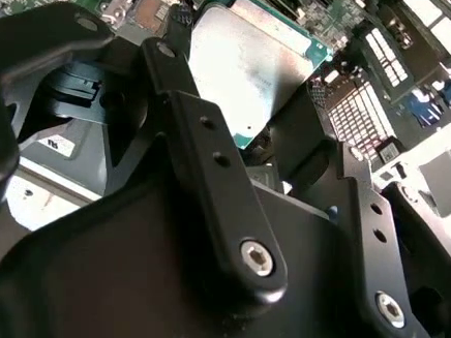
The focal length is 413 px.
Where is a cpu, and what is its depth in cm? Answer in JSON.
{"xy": [244, 63], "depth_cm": 14.6}
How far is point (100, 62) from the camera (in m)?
0.11
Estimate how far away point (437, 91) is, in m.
0.27
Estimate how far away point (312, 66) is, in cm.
15.1
